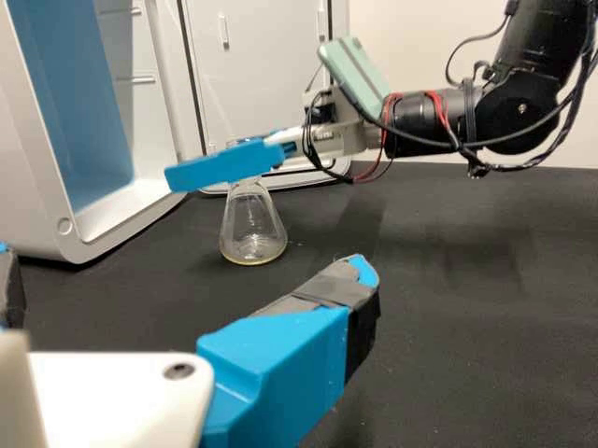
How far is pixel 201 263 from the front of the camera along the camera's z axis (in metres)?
0.479

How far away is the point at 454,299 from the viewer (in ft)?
1.266

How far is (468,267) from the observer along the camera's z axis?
43.5cm

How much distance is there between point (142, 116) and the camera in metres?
0.632

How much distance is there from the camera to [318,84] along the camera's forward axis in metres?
0.636

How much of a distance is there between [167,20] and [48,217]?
1.048 feet

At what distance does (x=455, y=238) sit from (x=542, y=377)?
21.8 cm

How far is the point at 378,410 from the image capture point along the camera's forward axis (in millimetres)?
279

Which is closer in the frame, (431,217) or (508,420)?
(508,420)

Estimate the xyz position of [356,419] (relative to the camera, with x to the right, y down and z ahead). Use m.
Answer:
(0.039, 0.126, 0.273)

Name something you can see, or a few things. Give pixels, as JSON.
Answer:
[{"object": "flask", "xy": [250, 225]}]

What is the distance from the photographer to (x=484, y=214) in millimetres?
552

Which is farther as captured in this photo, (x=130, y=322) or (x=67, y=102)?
(x=67, y=102)

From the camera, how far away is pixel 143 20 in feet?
1.891

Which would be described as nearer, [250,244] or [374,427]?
[374,427]

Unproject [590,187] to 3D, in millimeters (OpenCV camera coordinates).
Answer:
(425, -56, 614)

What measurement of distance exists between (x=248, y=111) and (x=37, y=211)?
0.324 m

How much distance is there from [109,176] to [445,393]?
0.587 m
